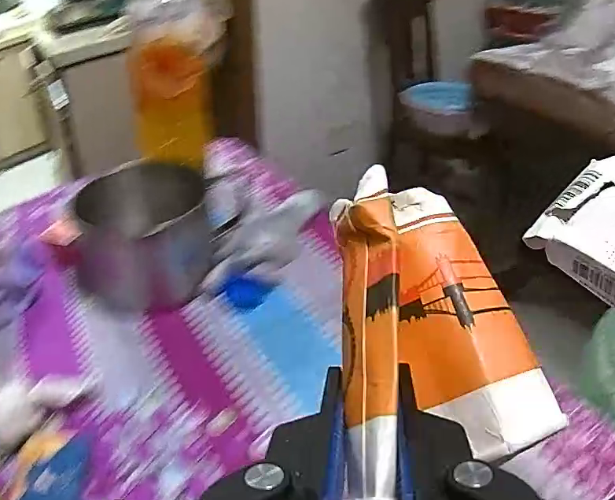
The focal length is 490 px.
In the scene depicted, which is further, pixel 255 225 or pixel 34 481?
pixel 255 225

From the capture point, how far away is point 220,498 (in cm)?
7.0

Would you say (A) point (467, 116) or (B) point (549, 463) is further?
(A) point (467, 116)

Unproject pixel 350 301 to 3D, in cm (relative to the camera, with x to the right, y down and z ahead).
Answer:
(1.0, 1.2, 10.9)

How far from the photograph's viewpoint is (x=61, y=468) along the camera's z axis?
0.272 metres

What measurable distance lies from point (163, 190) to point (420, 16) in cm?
152.3

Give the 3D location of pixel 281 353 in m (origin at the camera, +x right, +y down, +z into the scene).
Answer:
(-0.021, 0.082, 0.377)

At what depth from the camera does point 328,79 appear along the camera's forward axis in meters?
1.616

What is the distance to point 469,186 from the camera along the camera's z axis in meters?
1.935

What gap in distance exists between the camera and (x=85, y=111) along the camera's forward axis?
1.441 m

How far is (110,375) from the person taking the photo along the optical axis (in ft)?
1.174

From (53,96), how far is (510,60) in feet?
4.665

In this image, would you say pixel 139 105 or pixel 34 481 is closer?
pixel 34 481

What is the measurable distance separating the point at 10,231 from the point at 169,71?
291 millimetres

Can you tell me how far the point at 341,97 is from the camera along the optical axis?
1689 mm

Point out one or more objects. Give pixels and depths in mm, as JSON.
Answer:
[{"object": "orange juice bottle", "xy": [170, 94], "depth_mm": 505}, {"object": "purple flowered cloth", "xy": [178, 362], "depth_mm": 370}, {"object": "steel pot", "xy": [138, 244], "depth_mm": 380}]

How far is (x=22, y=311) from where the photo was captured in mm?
416

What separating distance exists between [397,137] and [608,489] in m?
1.519
